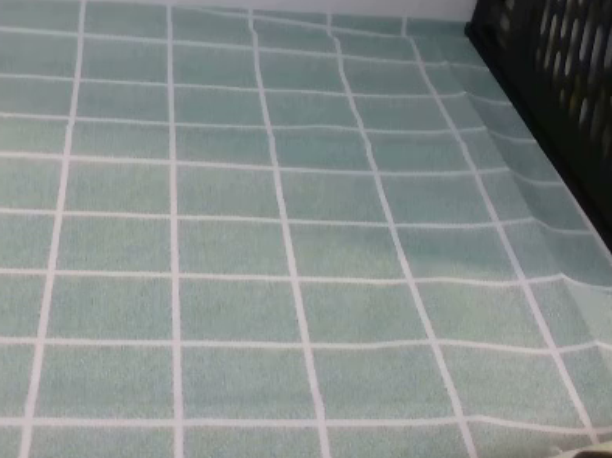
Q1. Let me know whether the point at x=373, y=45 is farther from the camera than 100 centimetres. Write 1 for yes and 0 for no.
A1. 0

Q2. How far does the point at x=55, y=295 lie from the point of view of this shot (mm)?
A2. Along the camera's viewing axis, the point at x=55, y=295 is 349 millimetres out.

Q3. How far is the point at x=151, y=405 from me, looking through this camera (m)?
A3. The point at x=151, y=405 is at a depth of 0.312 metres.

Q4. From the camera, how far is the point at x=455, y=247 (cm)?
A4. The point at x=455, y=247 lies at roughly 40.9 centimetres from the camera.

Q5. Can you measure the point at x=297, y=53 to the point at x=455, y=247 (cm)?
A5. The direct distance between the point at x=297, y=53 and the point at x=455, y=247 works out to 18.3 centimetres.

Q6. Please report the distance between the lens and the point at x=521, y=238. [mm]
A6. Along the camera's viewing axis, the point at x=521, y=238 is 422 millimetres out.

